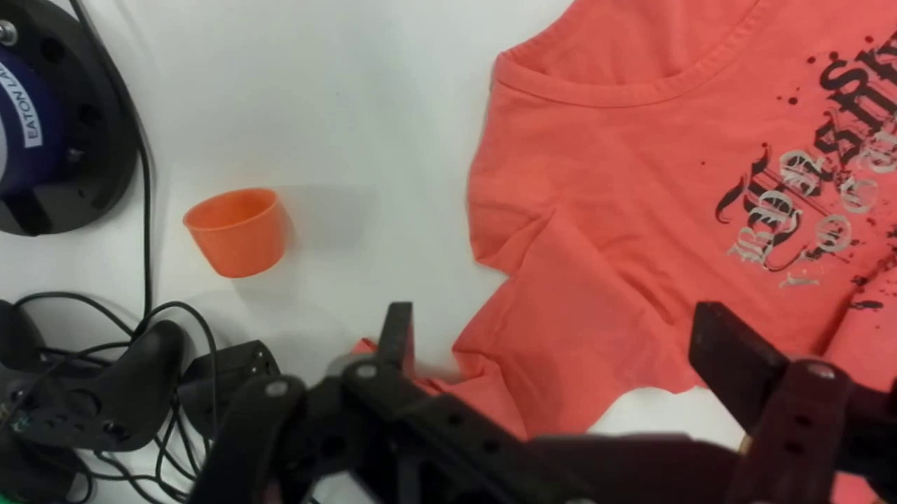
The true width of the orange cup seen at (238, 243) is five centimetres.
